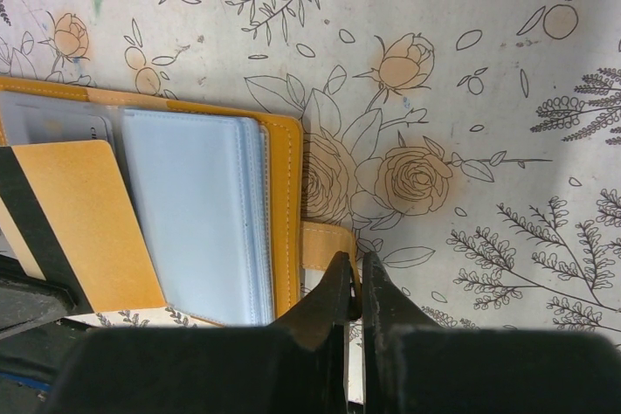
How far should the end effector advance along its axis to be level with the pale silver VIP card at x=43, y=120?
5.2 centimetres
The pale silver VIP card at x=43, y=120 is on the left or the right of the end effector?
left
